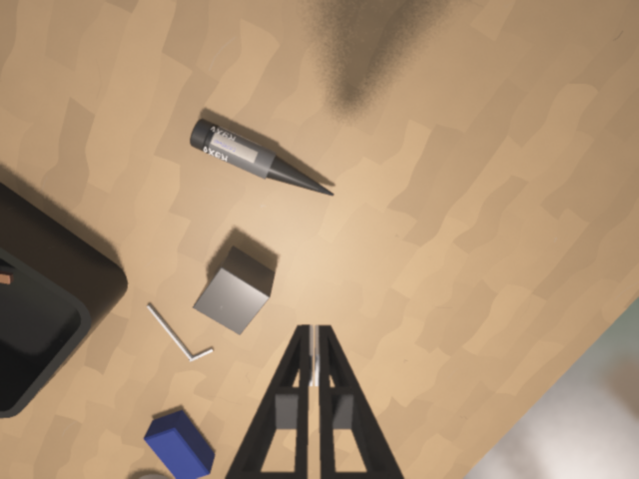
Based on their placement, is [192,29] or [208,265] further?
[208,265]

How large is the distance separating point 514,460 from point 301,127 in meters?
1.81

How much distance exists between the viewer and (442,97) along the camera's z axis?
0.730 ft

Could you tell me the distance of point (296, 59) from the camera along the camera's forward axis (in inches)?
8.41

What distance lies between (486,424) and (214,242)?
0.914 feet

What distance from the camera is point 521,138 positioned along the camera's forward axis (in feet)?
0.76

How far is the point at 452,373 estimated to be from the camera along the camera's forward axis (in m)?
0.30

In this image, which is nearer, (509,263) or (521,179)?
(521,179)

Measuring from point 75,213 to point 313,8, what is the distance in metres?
0.20

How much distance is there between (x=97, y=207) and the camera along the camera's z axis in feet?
0.80

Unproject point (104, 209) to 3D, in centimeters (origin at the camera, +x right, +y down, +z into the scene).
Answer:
(-14.4, -2.0, 24.4)

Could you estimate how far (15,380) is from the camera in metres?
0.27

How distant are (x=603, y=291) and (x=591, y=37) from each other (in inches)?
6.95

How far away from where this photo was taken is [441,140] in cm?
23.2

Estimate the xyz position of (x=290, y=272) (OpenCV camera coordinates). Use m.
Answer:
(-0.021, 0.024, 0.263)

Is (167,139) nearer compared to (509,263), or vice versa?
(167,139)

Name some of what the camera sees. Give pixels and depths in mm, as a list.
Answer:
- marker (249, 156): 216 mm
- block (236, 290): 228 mm
- hex key (176, 338): 279 mm

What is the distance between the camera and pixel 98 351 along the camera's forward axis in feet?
0.94
